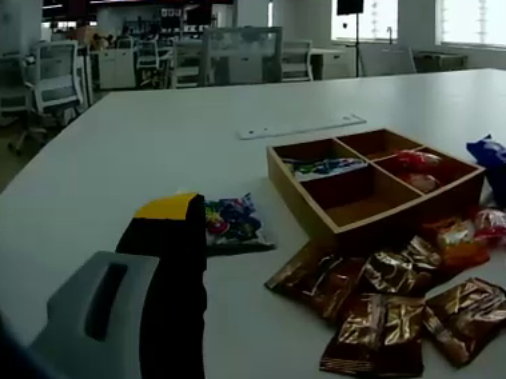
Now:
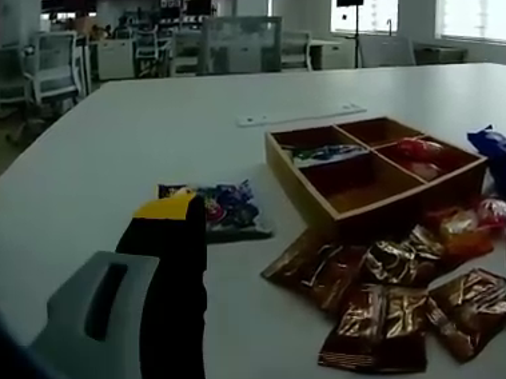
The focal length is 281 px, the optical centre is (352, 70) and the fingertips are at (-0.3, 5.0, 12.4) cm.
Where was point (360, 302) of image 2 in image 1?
[359, 310]
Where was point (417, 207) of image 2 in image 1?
[415, 219]
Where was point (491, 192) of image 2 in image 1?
[489, 202]
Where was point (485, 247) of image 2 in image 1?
[481, 257]
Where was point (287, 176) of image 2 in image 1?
[289, 190]
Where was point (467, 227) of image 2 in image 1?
[464, 238]
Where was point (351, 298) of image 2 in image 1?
[351, 307]
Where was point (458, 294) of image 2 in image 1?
[454, 302]
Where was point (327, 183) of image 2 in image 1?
[327, 197]
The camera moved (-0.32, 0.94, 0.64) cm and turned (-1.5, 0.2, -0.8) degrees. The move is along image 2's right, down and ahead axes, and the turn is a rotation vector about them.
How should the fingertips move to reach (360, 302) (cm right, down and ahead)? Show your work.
In image 1: (359, 310)
Lens distortion: too large to triangulate
Estimated depth ≈ 13.7 cm
Right of the camera ≈ 0.5 cm
Down from the camera ≈ 15.2 cm
From the fingertips = (right, down, depth) - fingertips = (0.5, 15.2, 13.7) - (-0.3, 5.0, 12.4) = (0.8, 10.2, 1.3) cm
If I closed now, would that point be between the fingertips? no
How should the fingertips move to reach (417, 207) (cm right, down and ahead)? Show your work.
In image 1: (415, 219)
Lens distortion: too large to triangulate
Estimated depth ≈ 23.4 cm
Right of the camera ≈ 6.0 cm
Down from the camera ≈ 12.8 cm
From the fingertips = (right, down, depth) - fingertips = (6.0, 12.8, 23.4) - (-0.3, 5.0, 12.4) = (6.3, 7.8, 11.0) cm
If I closed now, would that point be between the fingertips? no
